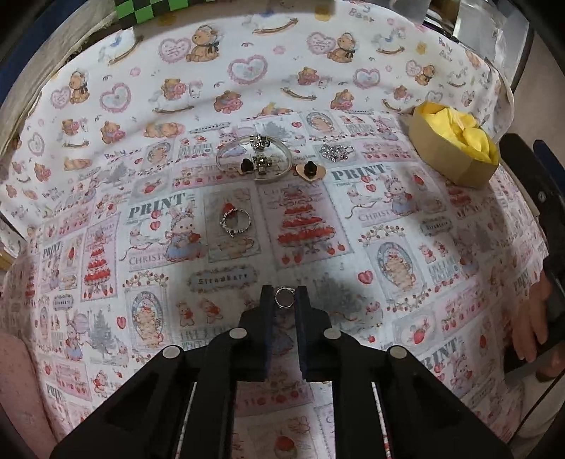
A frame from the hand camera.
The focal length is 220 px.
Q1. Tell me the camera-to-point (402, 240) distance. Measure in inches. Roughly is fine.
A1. about 6 in

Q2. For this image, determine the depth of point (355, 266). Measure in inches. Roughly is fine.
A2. about 5 in

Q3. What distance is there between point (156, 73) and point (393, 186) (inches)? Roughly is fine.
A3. about 9 in

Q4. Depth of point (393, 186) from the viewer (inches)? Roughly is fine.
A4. about 7 in

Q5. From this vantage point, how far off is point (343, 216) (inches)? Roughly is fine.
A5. about 6 in

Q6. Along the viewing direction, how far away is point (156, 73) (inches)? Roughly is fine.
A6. about 5 in

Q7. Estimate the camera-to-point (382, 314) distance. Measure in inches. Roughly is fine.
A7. about 5 in

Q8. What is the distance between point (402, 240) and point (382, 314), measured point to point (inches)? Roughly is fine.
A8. about 2 in

